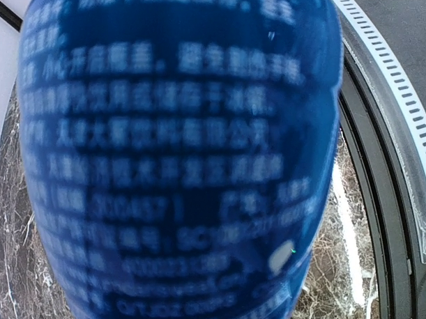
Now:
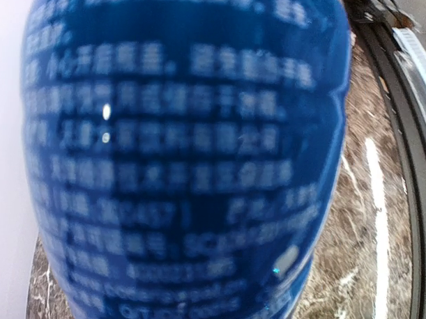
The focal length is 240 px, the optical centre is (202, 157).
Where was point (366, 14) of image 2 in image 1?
out of view
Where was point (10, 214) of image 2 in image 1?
out of view
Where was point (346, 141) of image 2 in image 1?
hidden
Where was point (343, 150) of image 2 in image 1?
hidden
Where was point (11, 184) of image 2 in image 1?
out of view
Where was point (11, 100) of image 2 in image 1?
out of view
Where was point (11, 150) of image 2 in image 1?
out of view
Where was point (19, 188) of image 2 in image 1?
out of view
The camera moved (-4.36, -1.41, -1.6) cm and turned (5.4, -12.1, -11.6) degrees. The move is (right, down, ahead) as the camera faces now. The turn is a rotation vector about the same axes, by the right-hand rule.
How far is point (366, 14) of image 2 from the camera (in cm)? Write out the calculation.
Match in image 1: out of view, so can't triangulate
Depth ≈ 33.5 cm
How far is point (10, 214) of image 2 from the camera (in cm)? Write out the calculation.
Match in image 1: out of view, so can't triangulate
Depth ≈ 43.4 cm
